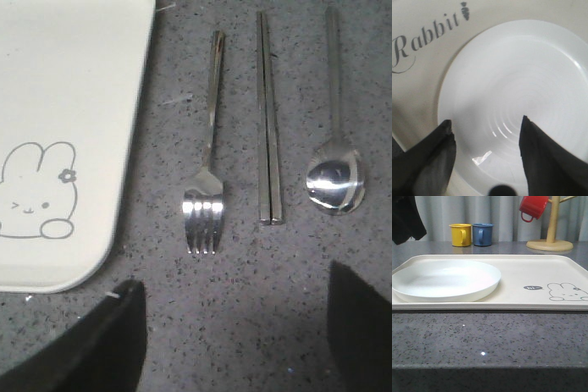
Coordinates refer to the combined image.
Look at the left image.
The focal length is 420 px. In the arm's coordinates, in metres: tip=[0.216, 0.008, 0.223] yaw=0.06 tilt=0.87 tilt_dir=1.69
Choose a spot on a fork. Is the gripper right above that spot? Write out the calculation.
Fork: at (207, 174)
Going straight down, the gripper lands at: (257, 364)
Error right in the image ≈ -0.028 m
Error up in the image ≈ 0.115 m
Image right, in the arm's axes = (cos(yaw), sin(yaw)) = (cos(0.06), sin(0.06)) = (0.998, 0.060)
Image up, in the arm's axes = (-sin(yaw), cos(yaw)) = (-0.060, 0.998)
Move = error right * image right + error up * image up = -0.028 * (0.998, 0.060) + 0.115 * (-0.060, 0.998) = (-0.035, 0.113) m
Goal = tip + move = (0.216, 0.008) + (-0.035, 0.113) = (0.181, 0.121) m
Distance to move = sqrt((-0.035)^2 + 0.113^2) = 0.118 m
Lined up (within 0.02 m)? 0.118 >= 0.02, so no
